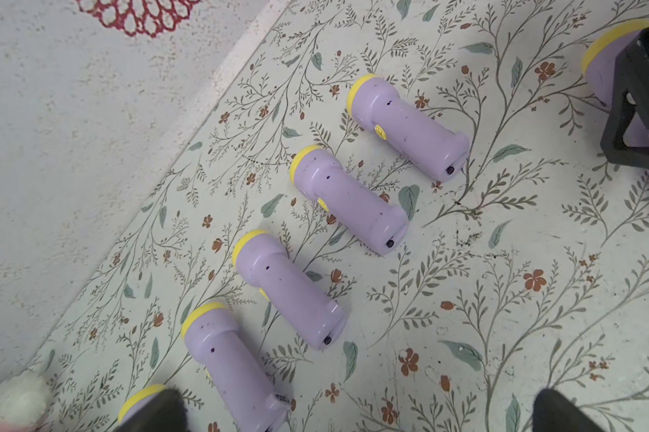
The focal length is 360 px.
The object referred to as the lilac plastic flashlight at (257, 406) is roughly 126 mm long.
